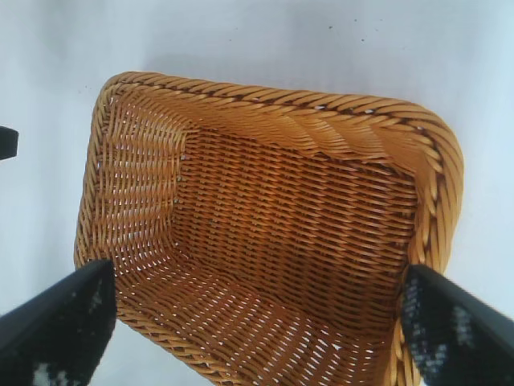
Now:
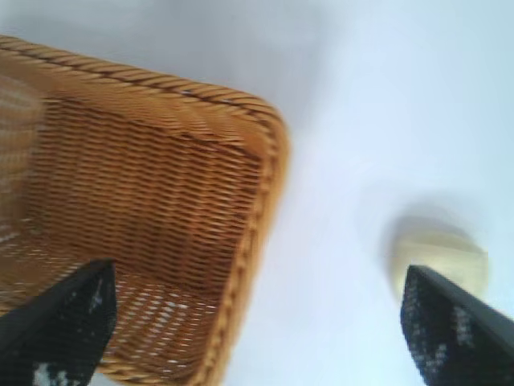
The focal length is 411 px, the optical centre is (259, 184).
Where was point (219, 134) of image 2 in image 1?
[360, 152]
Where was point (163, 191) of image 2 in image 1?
[303, 217]
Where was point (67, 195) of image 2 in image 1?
[211, 221]
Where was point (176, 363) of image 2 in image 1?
out of view
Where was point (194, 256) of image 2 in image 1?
[342, 288]
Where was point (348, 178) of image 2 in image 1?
out of view
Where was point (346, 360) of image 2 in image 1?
out of view
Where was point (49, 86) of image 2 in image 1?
[189, 117]
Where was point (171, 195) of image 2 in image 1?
[312, 221]
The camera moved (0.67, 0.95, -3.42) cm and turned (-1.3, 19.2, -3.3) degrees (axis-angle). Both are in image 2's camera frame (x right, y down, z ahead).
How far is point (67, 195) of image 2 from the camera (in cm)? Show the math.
Same point in image 1: (211, 221)
Lens distortion: small
With the camera's turn undone = (211, 221) rotated by (1.3, -19.2, 3.3) degrees = (58, 208)
Disparity in y = 208 - 195 = 13 px
Pixels from centre = 208 - 184 = 24 px
Depth = (focal length * move down - pixels from centre * move ahead) / disparity = (411 * 0.95 - 24 * (-3.42)) / 13 = (390.45 - (-82.08)) / 13 = 472.53 / 13 = 36.3 cm
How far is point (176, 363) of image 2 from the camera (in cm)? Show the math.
Same point in image 1: out of view, so can't triangulate
Estimated depth: about 26.4 cm
